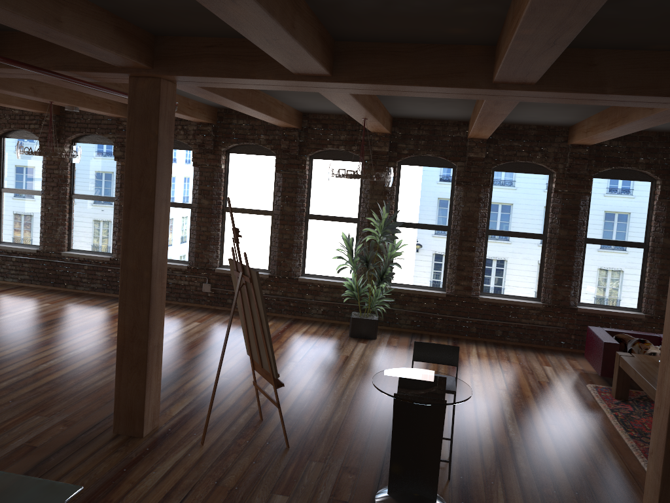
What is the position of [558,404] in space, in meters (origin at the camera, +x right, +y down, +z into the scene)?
(2.54, 2.04, 6.59)

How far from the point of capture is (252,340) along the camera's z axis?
5.24m

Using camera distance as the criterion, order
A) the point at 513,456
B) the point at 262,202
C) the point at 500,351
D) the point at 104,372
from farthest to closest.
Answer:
the point at 262,202 > the point at 500,351 > the point at 104,372 > the point at 513,456

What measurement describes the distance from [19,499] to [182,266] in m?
7.07

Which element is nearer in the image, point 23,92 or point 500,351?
point 23,92

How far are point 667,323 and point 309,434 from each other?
3.14 meters

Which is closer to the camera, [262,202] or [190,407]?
[190,407]

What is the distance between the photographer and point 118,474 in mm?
4412

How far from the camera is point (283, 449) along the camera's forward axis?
501 cm

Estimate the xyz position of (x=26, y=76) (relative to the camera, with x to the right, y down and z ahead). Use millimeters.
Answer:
(-2820, -1355, 5297)

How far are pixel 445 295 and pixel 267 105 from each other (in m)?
4.10

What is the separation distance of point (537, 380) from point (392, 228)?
10.7ft

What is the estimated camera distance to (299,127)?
9.28m

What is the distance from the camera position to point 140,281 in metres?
4.93

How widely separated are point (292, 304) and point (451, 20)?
22.2 ft

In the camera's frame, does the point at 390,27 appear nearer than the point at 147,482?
Yes

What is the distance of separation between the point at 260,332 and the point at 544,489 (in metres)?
2.64

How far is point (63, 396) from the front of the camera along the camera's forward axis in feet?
19.0

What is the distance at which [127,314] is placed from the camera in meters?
4.97

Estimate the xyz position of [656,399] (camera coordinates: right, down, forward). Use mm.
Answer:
(2474, 1341, 4459)

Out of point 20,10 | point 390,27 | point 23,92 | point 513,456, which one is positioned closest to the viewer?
point 20,10

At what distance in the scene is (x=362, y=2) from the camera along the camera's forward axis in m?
3.39

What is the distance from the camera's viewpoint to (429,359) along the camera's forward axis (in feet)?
16.7
